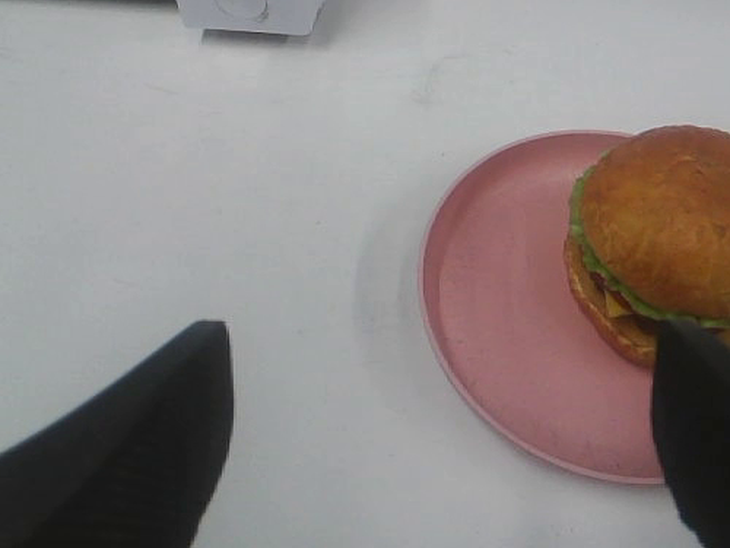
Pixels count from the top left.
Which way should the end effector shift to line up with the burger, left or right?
Right
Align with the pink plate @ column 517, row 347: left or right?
Right
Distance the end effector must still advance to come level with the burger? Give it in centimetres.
Approx. 19.3 cm
